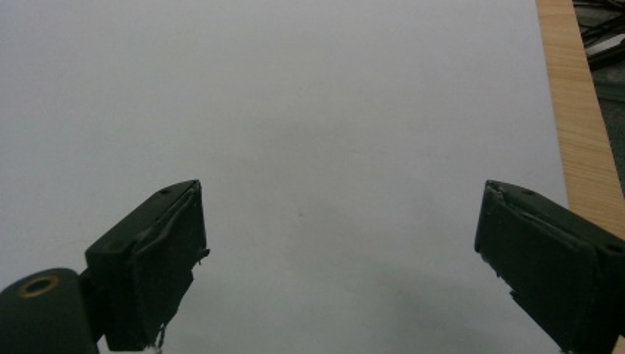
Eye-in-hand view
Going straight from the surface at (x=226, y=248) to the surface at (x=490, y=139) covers 0.149 meters.
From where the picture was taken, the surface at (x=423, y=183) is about 0.161 meters away.
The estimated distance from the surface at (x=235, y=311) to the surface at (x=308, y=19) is 0.205 meters.
